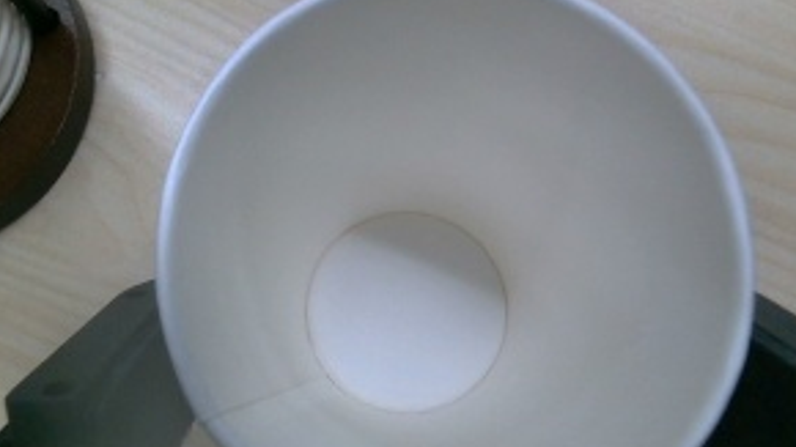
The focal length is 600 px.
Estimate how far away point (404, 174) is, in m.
0.14
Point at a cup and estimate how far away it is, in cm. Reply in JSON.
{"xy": [454, 242], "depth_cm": 16.1}
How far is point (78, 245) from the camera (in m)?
0.16
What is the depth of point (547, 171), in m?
0.11
